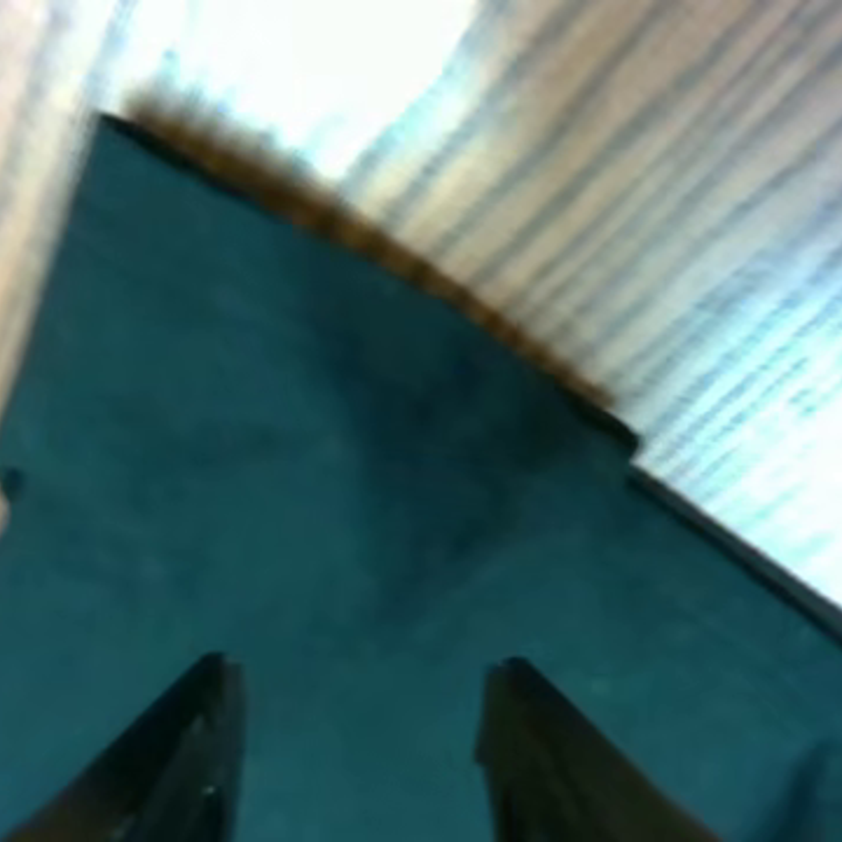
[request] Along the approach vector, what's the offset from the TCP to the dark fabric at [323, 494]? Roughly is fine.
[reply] 7 centimeters.
